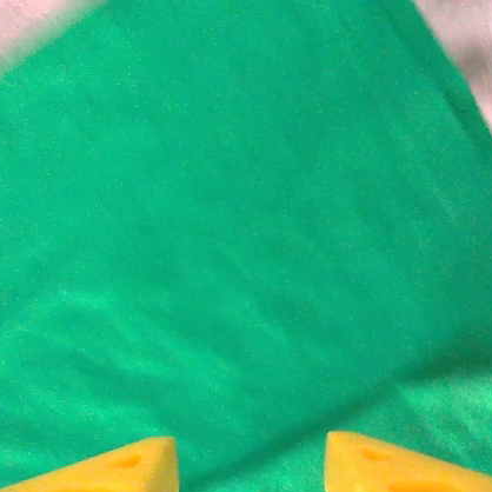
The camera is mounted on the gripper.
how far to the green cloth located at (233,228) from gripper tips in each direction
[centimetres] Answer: In the end effector's own frame, reaching the green cloth takes a move of 0.6 centimeters to the left, 1.1 centimeters up and 11.4 centimeters forward.
